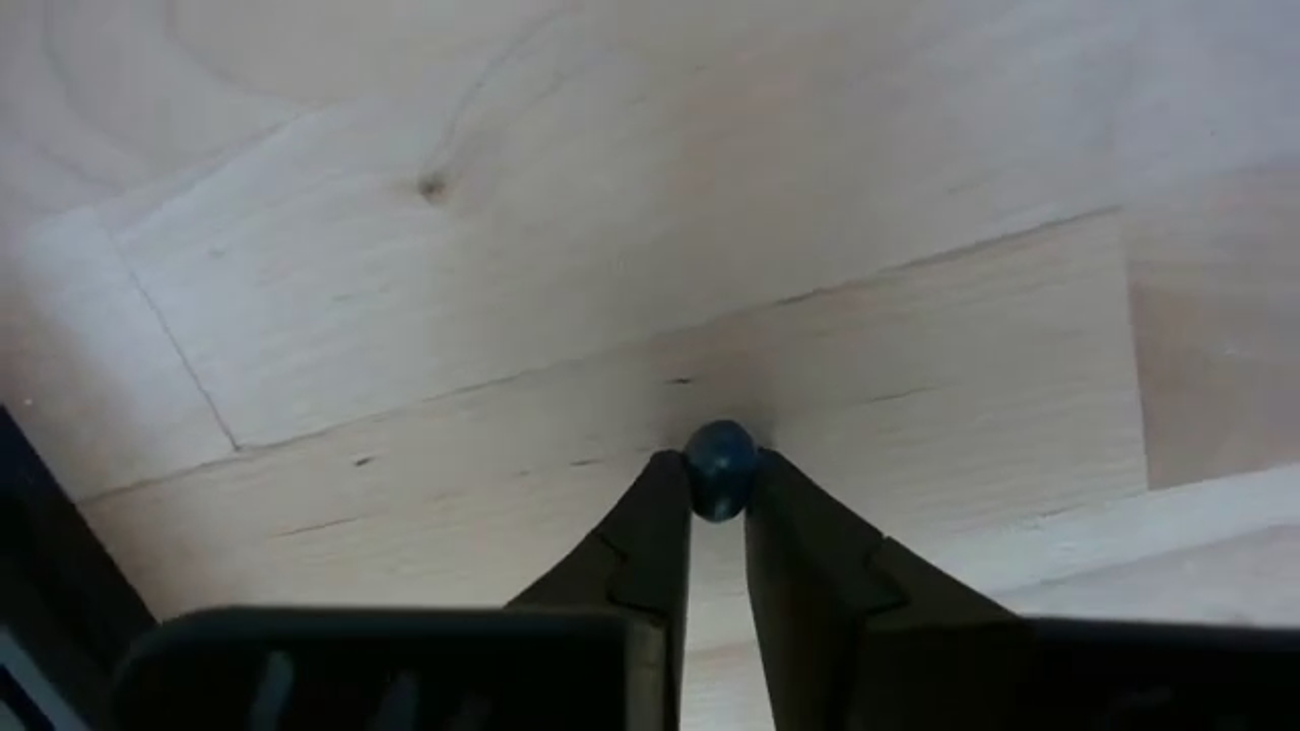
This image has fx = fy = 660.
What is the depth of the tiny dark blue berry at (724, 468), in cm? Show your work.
Actual size ≈ 1.6 cm
Edges: (717, 420), (732, 519)
Size in pixels = √((732 − 717)² + (519 − 420)²) = 100 px
Distance = focal length × actual size ÷ size in pixels = 660 × 1.6 ÷ 100 = 10.6 cm
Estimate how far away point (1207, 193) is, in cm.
8.5
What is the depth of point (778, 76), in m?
0.09
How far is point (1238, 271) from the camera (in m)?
0.09
